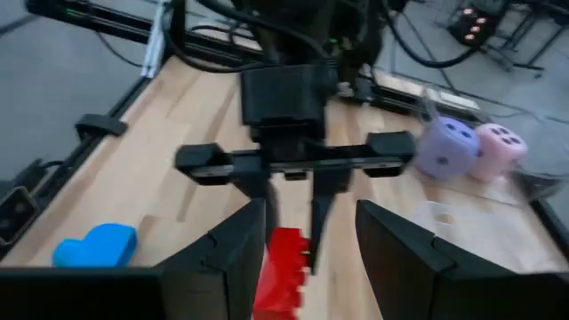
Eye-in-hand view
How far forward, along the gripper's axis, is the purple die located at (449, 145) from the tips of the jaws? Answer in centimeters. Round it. roughly 36 centimeters
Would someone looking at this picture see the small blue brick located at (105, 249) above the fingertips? no
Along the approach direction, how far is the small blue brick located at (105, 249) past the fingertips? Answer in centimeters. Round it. roughly 12 centimeters
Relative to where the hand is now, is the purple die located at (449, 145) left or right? right
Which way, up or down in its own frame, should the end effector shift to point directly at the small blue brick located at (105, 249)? down
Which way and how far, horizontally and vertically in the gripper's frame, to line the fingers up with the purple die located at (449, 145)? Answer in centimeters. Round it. right 26 centimeters, then down 8 centimeters
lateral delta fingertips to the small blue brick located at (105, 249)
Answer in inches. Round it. left 7 inches
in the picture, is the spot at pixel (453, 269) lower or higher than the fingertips lower
